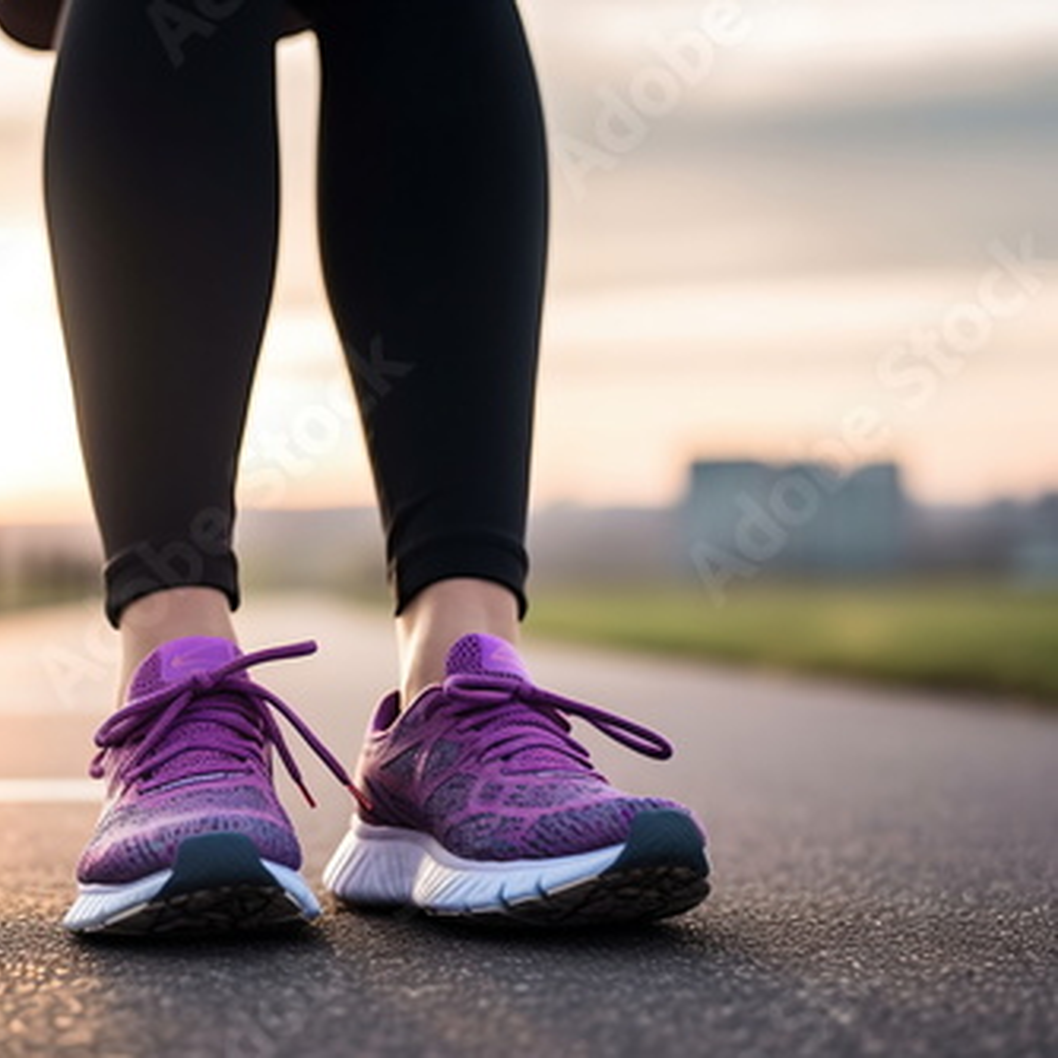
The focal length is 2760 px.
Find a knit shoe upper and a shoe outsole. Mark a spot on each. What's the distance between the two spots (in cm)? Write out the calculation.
Knit shoe upper: at (498, 764), depth ≈ 120.1 cm
Shoe outsole: at (530, 885), depth ≈ 114.0 cm
Difference in the image plane ≈ 4.5 cm
Depth difference = 120.1 - 114.0 = 6.1 cm
Distance = sqrt(difference in the image plane^2 + depth difference^2) = sqrt(4.5^2 + 6.1^2) = 7.6 cm
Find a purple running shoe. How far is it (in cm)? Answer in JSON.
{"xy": [511, 809], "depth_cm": 117.8}
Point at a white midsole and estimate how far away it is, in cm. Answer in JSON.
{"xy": [445, 872], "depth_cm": 118.2}
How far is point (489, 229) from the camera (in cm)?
128.9
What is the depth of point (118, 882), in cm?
113.5
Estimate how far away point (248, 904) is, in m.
1.114
